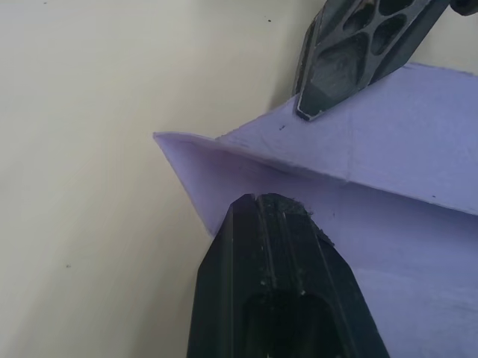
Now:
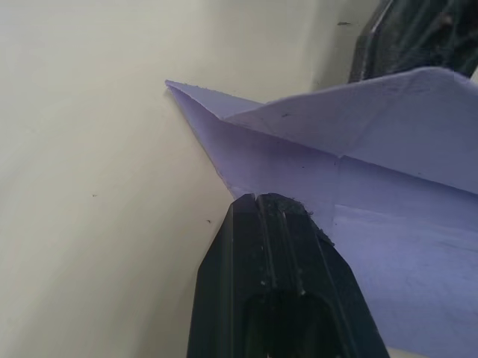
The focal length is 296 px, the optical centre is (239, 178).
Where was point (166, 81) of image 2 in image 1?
[153, 134]
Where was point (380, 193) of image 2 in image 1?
[384, 248]
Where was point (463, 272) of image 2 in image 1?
out of view
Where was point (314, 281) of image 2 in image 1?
on the gripper
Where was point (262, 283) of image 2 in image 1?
on the gripper
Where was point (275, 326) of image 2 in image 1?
on the gripper
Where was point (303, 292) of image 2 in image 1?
on the gripper
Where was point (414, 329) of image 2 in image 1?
out of view
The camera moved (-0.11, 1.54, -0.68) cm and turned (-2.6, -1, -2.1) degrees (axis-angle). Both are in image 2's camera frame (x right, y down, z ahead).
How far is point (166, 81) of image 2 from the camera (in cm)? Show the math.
In image 1: (153, 134)
Lens distortion: small
Corrected for the turn = (153, 134) rotated by (2.6, 1, 2.1) degrees = (160, 117)
Parallax in y = 117 − 81 = 36 px
Pixels from centre = 117 − 178 = -61 px
Depth = (focal length × move down − pixels from centre × move ahead) / parallax = (296 × 1.54 − (-61) × (-0.68)) / 36 = (455.84 − 41.48) / 36 = 414.36 / 36 = 11.5 cm
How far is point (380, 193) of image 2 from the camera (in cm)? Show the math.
In image 1: (384, 248)
Lens distortion: small
Corrected for the turn = (384, 248) rotated by (2.6, 1, 2.1) degrees = (387, 240)
Parallax in y = 240 − 193 = 47 px
Pixels from centre = 240 − 178 = 62 px
Depth = (focal length × move down − pixels from centre × move ahead) / parallax = (296 × 1.54 − 62 × (-0.68)) / 47 = (455.84 − (-42.16)) / 47 = 498 / 47 = 10.6 cm
